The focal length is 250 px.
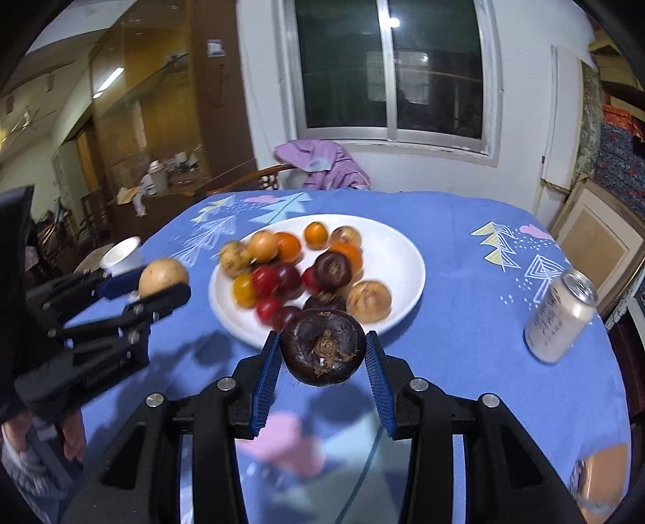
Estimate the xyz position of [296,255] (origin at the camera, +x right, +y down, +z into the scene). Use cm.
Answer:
(-3.7, -2.6, 32.8)

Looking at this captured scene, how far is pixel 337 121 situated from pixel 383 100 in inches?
12.03

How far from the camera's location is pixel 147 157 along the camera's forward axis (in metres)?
1.383

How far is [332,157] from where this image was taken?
0.978 meters

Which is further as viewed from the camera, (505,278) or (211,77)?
(211,77)

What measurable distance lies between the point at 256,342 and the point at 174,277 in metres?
0.089

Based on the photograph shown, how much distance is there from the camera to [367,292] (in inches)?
9.21

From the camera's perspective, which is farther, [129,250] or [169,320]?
[129,250]

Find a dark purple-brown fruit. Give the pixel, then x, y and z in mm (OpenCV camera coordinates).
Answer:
[323,347], at (-1, 33, 109)

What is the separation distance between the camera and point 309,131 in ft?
4.362

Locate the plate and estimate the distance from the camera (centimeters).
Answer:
(399, 250), 31.7 centimeters

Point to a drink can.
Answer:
(560, 317)

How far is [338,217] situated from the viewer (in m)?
0.386

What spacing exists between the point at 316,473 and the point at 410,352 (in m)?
0.142

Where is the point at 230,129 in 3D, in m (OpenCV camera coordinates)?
(-0.503, -0.781, 1.097)

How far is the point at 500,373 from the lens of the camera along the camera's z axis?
18.6 centimetres

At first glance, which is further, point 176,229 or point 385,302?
point 176,229

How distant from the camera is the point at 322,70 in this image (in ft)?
3.510

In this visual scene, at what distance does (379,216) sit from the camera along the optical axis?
43.5 centimetres

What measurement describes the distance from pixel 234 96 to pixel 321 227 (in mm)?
1230

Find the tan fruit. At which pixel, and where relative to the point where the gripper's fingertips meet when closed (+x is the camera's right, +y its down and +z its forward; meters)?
(163, 276), offset (-0.114, -0.035, 0.020)
